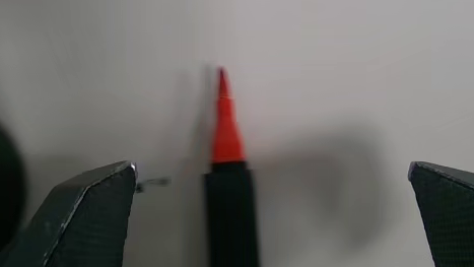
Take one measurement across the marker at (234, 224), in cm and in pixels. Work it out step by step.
Physical size ~ 1.3 cm
Edges: (207, 227), (255, 223)
Size in pixels = sqrt((255 - 207)**2 + (227 - 223)**2) = 48 px
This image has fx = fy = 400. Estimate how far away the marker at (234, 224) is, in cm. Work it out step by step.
Depth = focal length * physical size / size in pixels = 400 * 1.3 / 48 = 10.8 cm
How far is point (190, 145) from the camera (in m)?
0.115
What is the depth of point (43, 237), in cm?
6.2
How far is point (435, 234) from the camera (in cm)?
8.9
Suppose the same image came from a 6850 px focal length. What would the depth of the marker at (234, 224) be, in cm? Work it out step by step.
Depth = focal length * physical size / size in pixels = 6850 * 1.3 / 48 = 185.5 cm
